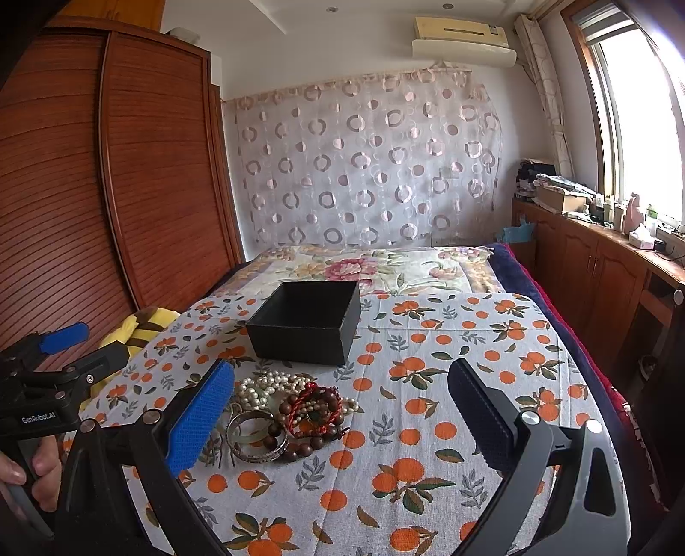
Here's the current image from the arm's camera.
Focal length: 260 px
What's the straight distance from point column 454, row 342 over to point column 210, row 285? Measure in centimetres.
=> My estimate is 126.7 cm.
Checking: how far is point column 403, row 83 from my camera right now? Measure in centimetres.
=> About 161.0 cm from the camera.
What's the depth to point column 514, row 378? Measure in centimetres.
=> Roughly 24.6 cm.
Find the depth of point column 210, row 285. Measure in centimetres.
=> That's 127.0 cm.
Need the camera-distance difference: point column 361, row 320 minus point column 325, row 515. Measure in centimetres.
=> Around 25.4 cm deeper.
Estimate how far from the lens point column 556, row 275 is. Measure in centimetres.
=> Estimated at 128.3 cm.
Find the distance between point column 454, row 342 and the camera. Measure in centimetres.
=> The camera is 32.5 cm from point column 454, row 342.
